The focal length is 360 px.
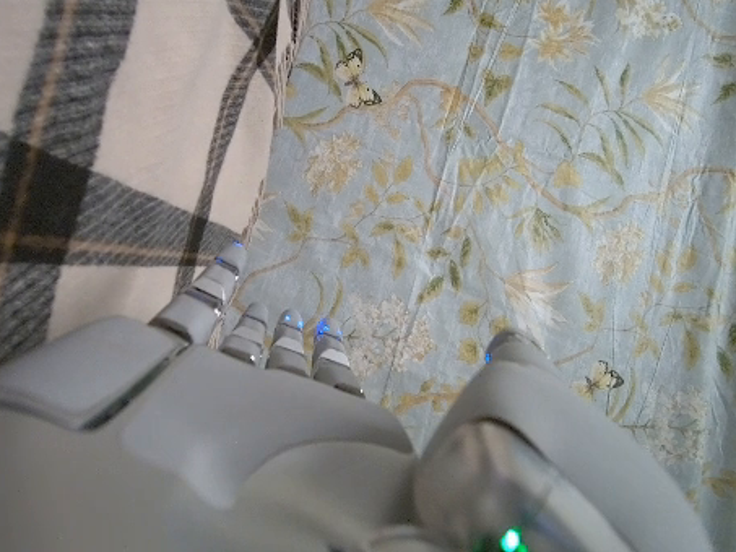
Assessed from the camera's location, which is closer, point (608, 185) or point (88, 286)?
point (88, 286)

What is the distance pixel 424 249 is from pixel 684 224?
1.279ft

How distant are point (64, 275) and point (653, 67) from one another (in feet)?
2.597

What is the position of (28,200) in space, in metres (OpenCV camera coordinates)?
(-0.117, -0.024, 0.111)

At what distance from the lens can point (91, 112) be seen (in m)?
0.131

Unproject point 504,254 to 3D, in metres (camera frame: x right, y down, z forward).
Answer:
(0.189, -0.028, 0.543)

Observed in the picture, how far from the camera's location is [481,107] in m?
0.563

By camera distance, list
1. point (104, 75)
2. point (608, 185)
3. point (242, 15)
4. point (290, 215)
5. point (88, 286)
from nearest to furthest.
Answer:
point (104, 75) < point (88, 286) < point (242, 15) < point (290, 215) < point (608, 185)

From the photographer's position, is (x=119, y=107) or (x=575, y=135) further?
(x=575, y=135)

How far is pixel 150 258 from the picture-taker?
0.688ft

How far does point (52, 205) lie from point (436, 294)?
17.82 inches

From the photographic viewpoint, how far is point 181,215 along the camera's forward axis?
0.236 metres

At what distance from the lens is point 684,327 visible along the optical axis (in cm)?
57.8

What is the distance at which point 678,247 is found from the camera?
591mm

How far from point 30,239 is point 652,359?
696mm

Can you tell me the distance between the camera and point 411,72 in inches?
21.67

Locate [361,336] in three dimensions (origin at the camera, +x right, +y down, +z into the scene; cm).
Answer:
(-1.2, 7.7, 49.5)

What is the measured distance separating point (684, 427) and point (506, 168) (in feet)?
1.371

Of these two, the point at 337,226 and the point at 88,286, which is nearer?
the point at 88,286

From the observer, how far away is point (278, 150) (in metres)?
0.505

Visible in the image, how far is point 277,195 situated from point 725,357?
2.209 feet

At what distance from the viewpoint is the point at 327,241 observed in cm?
50.1

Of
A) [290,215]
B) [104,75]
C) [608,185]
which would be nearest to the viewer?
[104,75]
